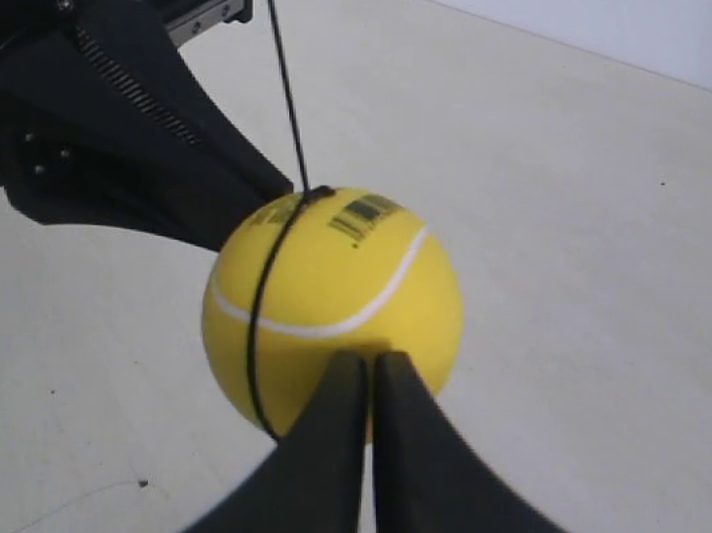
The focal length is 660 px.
1. What distance separates the spot at pixel [188, 420] from the camera in cm? Number only.
31.4
2. Is the spot at pixel [710, 371] further back in the scene than the ball at [332, 303]?
yes
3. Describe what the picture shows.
A yellow ball with a white curved line and a barcode is next to black gripper parts, with a thin black cord running across it, above a plain pale surface.
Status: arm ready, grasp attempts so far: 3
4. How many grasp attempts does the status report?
3 attempts
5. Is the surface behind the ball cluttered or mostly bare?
Mostly bare
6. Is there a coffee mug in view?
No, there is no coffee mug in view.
7. How far back from the lens is the spot at pixel [555, 167] in cm? Number only.
46.0
